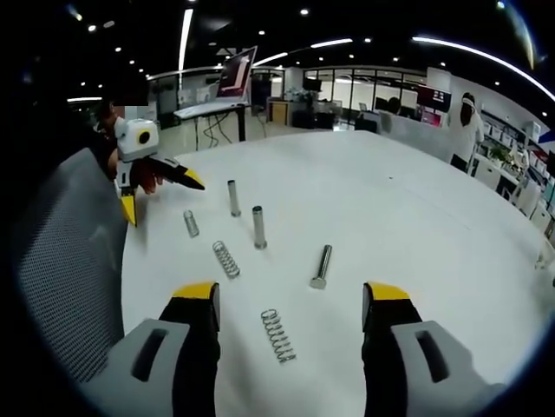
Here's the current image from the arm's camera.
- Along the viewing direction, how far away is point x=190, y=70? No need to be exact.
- 4.1m
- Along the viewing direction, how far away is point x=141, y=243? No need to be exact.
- 0.2m
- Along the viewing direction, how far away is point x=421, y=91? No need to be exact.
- 2.2m
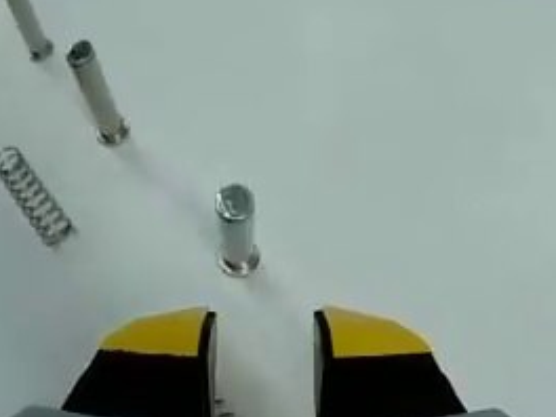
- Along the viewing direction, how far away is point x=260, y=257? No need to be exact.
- 0.2m
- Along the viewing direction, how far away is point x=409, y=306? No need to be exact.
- 0.2m
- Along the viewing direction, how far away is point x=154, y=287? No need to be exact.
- 0.2m
